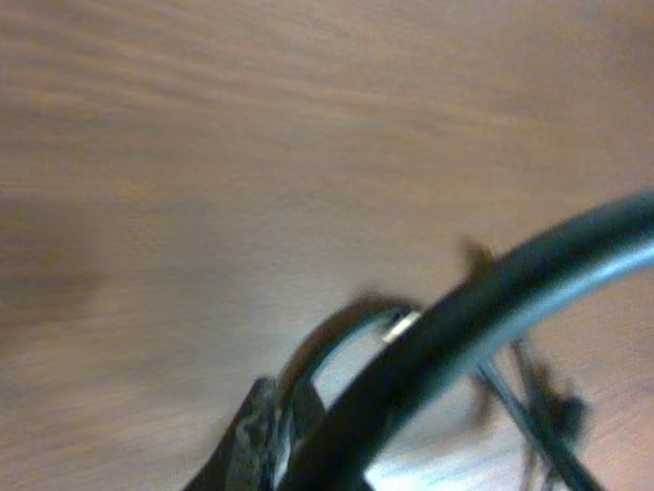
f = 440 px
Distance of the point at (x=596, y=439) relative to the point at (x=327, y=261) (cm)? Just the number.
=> 21.4
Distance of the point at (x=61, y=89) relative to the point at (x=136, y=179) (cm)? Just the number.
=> 3.2
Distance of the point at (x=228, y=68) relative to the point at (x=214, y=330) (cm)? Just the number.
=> 8.9
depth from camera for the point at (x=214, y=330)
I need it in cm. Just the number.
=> 14.1
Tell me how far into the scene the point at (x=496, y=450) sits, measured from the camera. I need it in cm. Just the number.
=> 21.6
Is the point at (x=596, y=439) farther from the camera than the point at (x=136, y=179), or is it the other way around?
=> point at (x=596, y=439)
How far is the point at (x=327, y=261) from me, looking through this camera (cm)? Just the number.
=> 16.8
